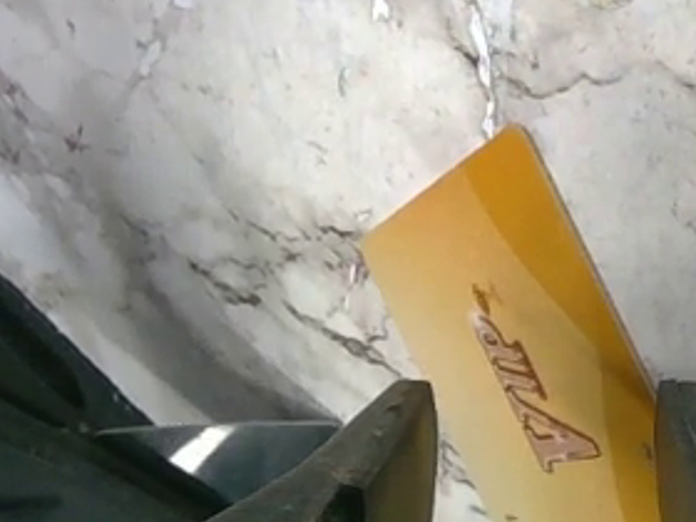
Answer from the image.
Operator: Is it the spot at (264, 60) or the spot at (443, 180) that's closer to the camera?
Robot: the spot at (443, 180)
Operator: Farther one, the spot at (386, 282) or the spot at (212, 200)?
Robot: the spot at (212, 200)
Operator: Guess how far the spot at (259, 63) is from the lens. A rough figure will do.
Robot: 21 cm
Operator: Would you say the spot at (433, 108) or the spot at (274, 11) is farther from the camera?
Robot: the spot at (274, 11)
